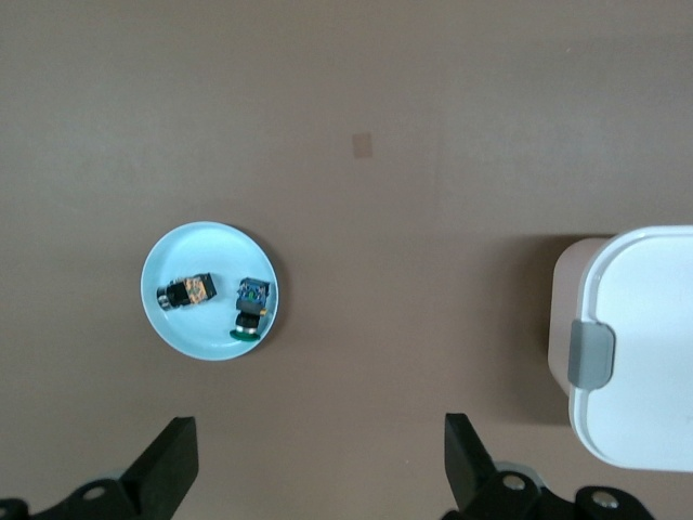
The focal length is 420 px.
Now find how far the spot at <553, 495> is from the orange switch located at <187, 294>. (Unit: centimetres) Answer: 50.3 cm
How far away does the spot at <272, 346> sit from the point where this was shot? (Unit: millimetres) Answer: 569 mm
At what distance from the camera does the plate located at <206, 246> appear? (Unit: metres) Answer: 0.552 m
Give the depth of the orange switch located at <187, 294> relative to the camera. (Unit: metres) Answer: 0.536 m
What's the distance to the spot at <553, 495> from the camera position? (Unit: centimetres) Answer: 10.6 cm
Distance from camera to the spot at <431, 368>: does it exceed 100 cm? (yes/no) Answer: No
